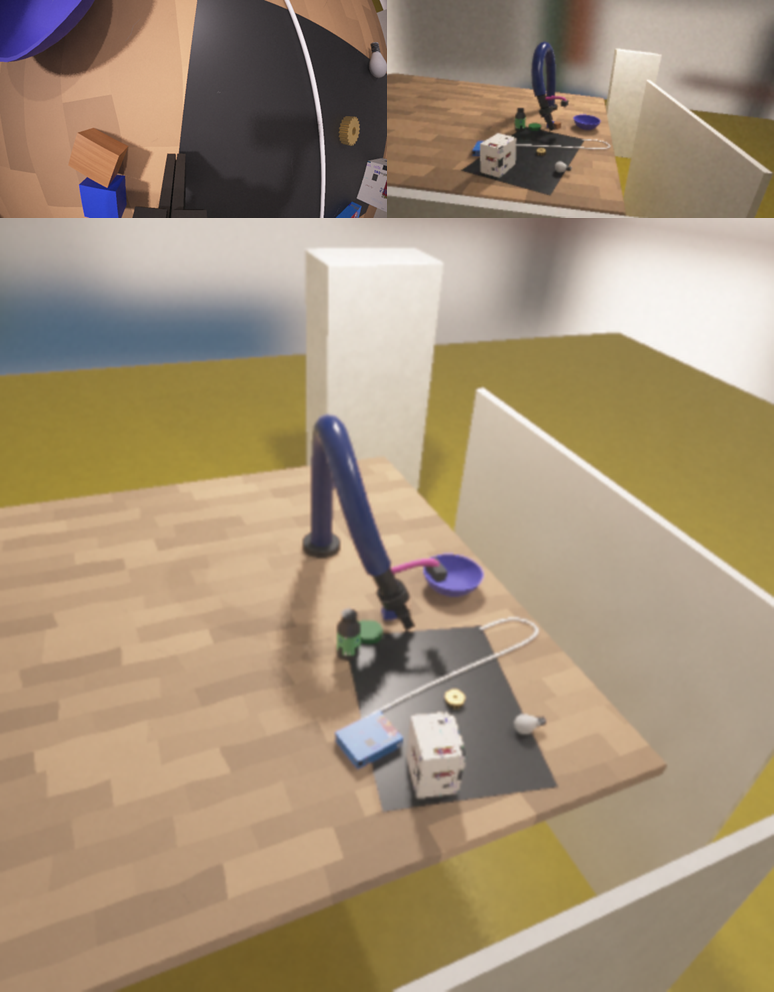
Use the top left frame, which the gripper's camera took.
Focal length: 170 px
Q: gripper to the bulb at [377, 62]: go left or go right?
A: right
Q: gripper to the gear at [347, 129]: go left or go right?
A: right
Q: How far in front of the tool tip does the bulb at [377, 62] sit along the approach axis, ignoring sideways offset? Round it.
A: 0.07 m
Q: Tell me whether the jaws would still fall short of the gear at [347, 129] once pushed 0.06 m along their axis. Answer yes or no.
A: no
